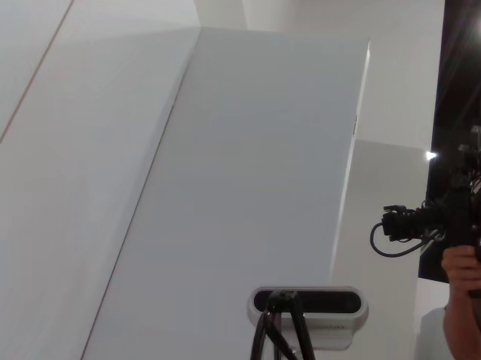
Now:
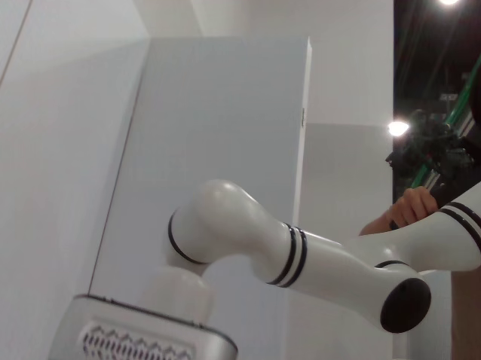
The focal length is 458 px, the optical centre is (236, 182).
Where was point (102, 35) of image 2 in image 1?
[156, 14]
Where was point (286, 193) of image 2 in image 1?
[331, 204]
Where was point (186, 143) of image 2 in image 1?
[228, 139]
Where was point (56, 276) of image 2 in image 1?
[80, 262]
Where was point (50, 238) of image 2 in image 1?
[78, 220]
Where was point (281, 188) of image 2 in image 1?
[326, 198]
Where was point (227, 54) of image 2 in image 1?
[280, 51]
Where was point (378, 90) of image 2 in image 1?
[418, 113]
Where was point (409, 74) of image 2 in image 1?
[442, 103]
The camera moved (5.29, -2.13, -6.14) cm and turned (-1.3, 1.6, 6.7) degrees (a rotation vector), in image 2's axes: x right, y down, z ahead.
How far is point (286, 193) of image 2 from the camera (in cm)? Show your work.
Match in image 1: (331, 204)
Lens distortion: small
Corrected for the turn = (331, 204) rotated by (1.3, -1.6, -6.7) degrees = (319, 183)
Shift in x = 319 - 286 = 33 px
Pixels from centre = 319 - 236 = 83 px
Depth = (focal length * move right - pixels from centre * move ahead) / shift = (458 * 5.29 - 83 * (-6.14)) / 33 = (2422.82 - (-509.62)) / 33 = 2932.44 / 33 = 88.9 cm
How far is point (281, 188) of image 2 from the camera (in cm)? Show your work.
Match in image 1: (326, 198)
Lens distortion: small
Corrected for the turn = (326, 198) rotated by (1.3, -1.6, -6.7) degrees = (313, 178)
Shift in x = 313 - 281 = 32 px
Pixels from centre = 313 - 236 = 77 px
Depth = (focal length * move right - pixels from centre * move ahead) / shift = (458 * 5.29 - 77 * (-6.14)) / 32 = (2422.82 - (-472.78)) / 32 = 2895.6 / 32 = 90.5 cm
